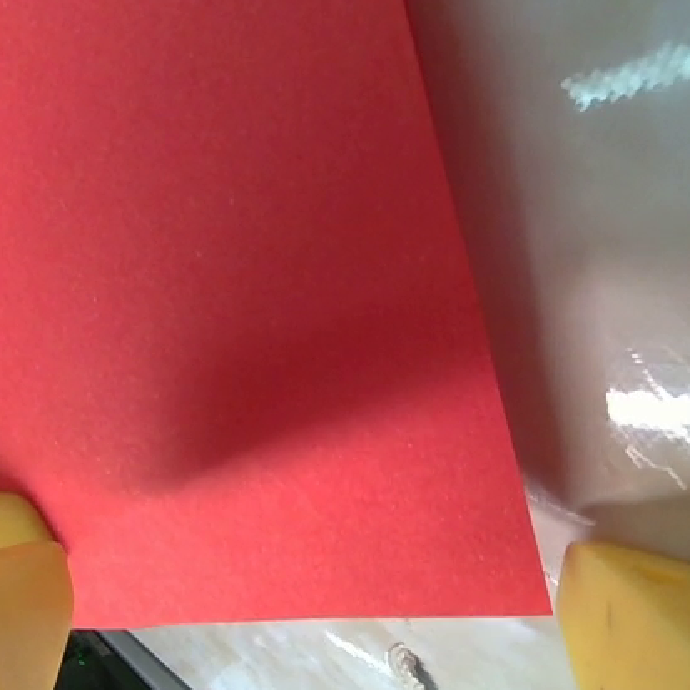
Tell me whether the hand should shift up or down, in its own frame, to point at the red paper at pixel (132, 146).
up

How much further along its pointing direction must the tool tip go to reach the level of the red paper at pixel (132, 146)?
19 millimetres

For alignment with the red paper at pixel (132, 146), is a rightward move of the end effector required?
no

